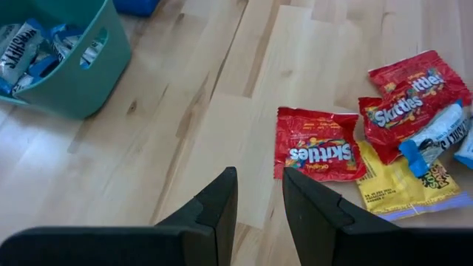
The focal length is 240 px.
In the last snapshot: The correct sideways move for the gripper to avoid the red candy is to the left.
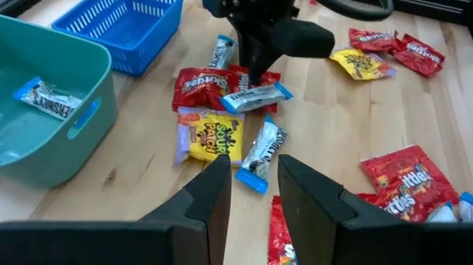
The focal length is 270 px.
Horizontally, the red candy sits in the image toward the right.
